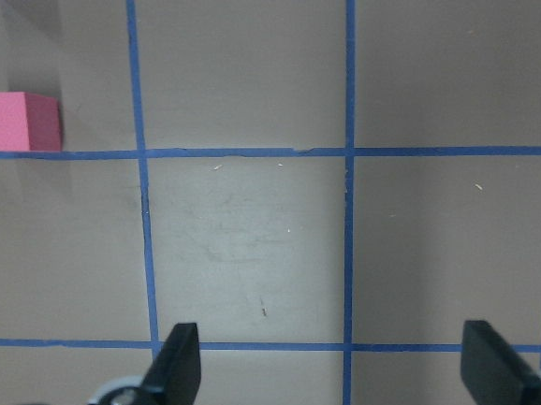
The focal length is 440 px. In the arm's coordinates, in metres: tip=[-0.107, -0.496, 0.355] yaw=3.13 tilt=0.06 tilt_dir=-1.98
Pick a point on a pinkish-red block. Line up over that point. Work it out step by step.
Pinkish-red block: at (25, 123)
Where the gripper would land: (308, 209)
Error right in the image ≈ -0.291 m
Error up in the image ≈ 0.099 m
Image right, in the arm's axes = (cos(yaw), sin(yaw)) = (cos(3.13), sin(3.13)) = (-1.000, 0.012)
Image up, in the arm's axes = (-sin(yaw), cos(yaw)) = (-0.012, -1.000)
Move = error right × image right + error up × image up = -0.291 × (-1.000, 0.012) + 0.099 × (-0.012, -1.000) = (0.290, -0.102) m
Target = tip + move = (-0.107, -0.496) + (0.290, -0.102) = (0.183, -0.598) m
Length of the move = √(0.290² + (-0.102)²) = 0.307 m
Already lined up (within 0.02 m)? 0.307 ≥ 0.02, so no
